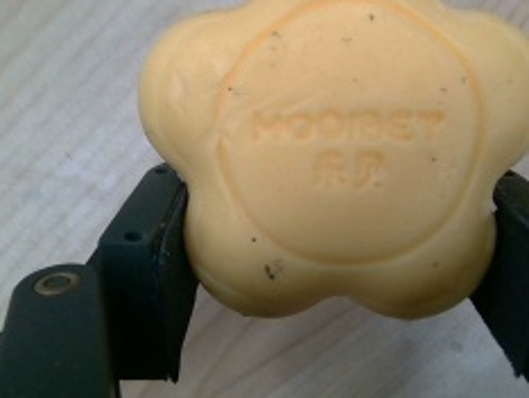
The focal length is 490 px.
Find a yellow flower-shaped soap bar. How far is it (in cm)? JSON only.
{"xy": [347, 100], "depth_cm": 6.2}
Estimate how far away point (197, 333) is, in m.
0.135
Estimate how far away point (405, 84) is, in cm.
6.2
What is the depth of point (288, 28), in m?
0.062
